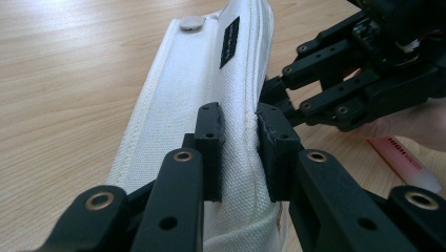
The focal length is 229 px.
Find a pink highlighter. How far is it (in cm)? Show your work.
Position in the image: (403, 162)
Endpoints: (396, 174), (413, 155)
Size in the image = √((413 - 396)² + (174 - 155)²) = 25 px
Physical size ≈ 2.5 cm
Depth = focal length · physical size / size in the image = 229 · 2.5 / 25 = 22.9 cm
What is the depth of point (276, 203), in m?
0.089
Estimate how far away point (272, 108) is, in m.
0.106
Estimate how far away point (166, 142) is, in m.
0.175
